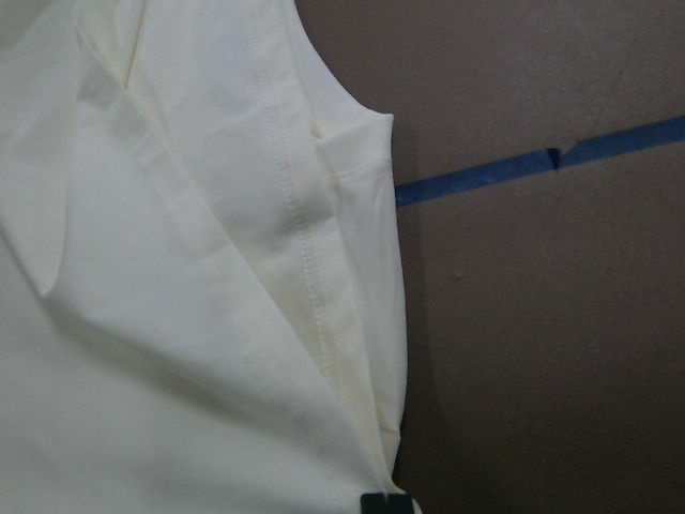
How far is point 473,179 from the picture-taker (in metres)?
0.210

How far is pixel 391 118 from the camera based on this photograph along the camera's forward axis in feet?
0.740

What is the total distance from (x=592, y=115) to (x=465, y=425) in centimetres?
13.6

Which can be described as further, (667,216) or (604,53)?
(604,53)

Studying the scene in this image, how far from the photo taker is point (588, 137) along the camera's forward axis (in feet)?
0.661

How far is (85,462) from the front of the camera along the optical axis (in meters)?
0.219

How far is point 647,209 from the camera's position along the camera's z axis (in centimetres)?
18.7

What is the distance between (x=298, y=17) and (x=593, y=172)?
0.562ft

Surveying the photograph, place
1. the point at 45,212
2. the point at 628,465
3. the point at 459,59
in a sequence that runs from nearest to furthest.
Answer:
the point at 628,465 < the point at 459,59 < the point at 45,212

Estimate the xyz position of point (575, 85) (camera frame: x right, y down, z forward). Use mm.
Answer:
(98, -72, 210)

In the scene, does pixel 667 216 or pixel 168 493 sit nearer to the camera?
pixel 667 216

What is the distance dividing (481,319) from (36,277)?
21.8 cm

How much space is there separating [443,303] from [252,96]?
0.145 metres

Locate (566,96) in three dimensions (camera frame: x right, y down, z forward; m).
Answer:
(0.094, -0.067, 0.209)

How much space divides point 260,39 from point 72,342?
0.183 meters

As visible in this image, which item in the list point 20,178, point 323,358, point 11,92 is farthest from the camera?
point 11,92

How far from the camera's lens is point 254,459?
0.196 m

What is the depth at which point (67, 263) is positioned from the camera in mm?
246

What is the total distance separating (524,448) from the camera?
176mm

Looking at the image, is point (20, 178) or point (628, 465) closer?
point (628, 465)

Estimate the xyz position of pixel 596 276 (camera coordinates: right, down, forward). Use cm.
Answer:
(9.5, 0.8, 18.5)

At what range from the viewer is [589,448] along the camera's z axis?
0.170 meters

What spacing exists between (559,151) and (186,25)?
22.0 cm
